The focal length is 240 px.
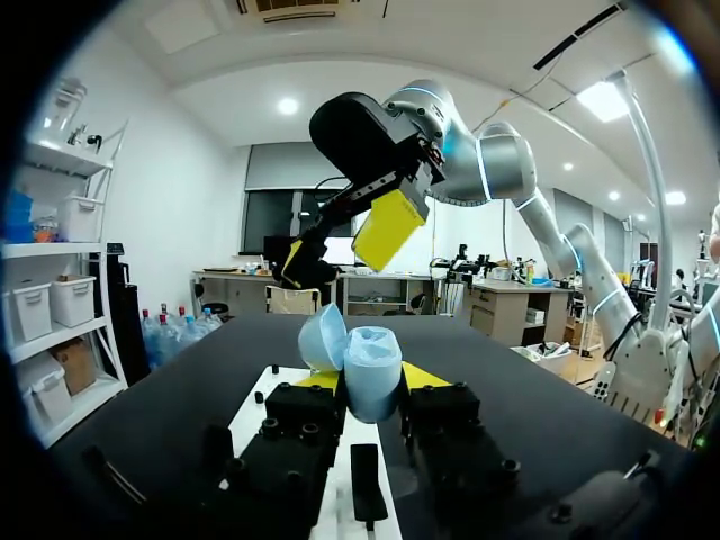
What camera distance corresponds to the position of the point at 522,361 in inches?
14.59

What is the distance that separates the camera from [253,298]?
2.569m

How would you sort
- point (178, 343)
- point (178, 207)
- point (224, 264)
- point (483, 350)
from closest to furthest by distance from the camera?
point (483, 350) < point (178, 343) < point (178, 207) < point (224, 264)

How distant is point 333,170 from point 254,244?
4.639 feet

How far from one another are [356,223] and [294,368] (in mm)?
2674

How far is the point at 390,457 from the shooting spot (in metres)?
0.176

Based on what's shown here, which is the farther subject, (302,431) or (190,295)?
(190,295)

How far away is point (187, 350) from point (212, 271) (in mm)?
2229

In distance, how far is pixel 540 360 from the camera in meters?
1.312

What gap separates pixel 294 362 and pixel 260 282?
8.189 feet

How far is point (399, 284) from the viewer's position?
2.735 metres

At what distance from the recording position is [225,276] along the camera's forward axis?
81.60 inches

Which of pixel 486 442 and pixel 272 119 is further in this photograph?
pixel 272 119

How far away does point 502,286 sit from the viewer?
184.7 cm

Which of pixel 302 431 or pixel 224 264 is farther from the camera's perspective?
pixel 224 264

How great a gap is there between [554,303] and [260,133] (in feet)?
12.264

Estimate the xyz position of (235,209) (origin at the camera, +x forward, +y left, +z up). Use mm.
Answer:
(2708, 1805, 867)

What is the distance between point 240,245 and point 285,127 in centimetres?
160.6

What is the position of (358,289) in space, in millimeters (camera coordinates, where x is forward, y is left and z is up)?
(2706, 146, -169)

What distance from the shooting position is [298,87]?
1572 millimetres

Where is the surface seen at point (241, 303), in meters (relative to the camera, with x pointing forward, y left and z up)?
(2.560, 1.575, -0.344)

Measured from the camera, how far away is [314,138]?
188mm

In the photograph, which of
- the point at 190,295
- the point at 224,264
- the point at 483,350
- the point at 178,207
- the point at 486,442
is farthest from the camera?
the point at 224,264
